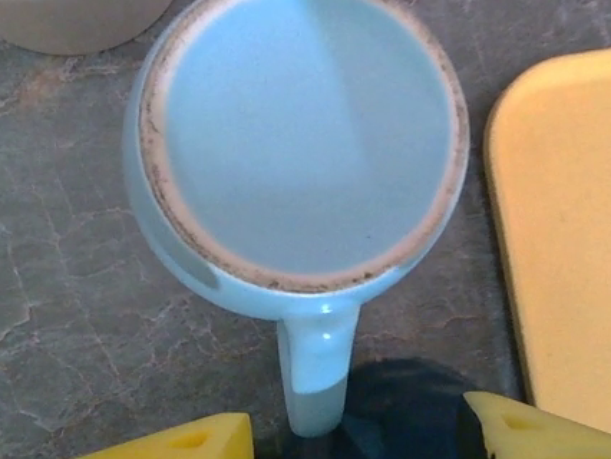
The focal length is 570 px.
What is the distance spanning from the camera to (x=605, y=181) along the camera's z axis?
0.211m

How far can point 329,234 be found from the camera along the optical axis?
9.9cm

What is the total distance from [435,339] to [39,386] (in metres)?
0.136

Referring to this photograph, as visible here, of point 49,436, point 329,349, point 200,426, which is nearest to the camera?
point 200,426

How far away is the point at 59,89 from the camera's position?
192 mm

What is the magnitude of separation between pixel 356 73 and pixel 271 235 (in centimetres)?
3.3

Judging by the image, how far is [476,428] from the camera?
0.257 feet

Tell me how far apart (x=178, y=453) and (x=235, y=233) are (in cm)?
3.6

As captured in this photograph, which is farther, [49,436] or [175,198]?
[49,436]

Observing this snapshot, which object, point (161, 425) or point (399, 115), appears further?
point (161, 425)

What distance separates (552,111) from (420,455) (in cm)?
14.0

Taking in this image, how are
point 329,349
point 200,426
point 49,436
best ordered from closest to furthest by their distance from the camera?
1. point 200,426
2. point 329,349
3. point 49,436

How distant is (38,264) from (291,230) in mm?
127

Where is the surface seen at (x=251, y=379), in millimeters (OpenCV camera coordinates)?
(-18, 52, 199)

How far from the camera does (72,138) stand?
192 mm

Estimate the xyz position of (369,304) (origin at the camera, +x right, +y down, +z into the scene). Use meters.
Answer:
(0.023, 0.027, 0.204)

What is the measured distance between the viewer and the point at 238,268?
0.095 m

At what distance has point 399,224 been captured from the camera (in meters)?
0.099

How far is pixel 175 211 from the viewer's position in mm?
94

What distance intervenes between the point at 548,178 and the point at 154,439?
0.177 m

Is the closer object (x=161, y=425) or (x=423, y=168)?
(x=423, y=168)

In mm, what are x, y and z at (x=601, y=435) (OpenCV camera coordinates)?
(40, 28, 74)

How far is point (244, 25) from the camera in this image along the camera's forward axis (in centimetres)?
9.6
